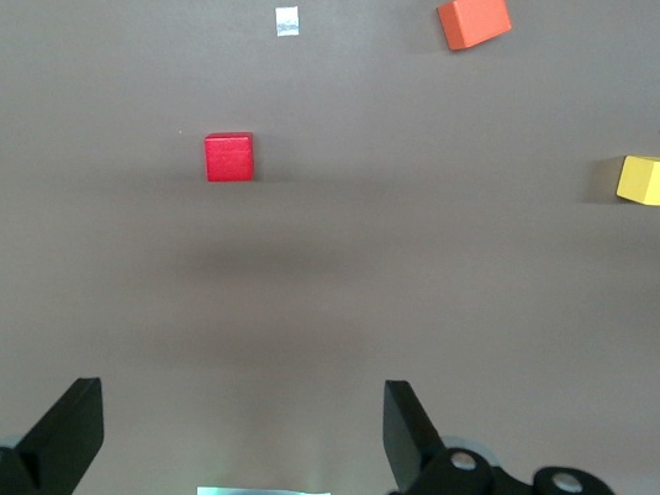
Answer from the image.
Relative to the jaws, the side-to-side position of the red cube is 0.041 meters to the left.
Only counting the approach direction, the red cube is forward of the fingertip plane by 0.363 meters.
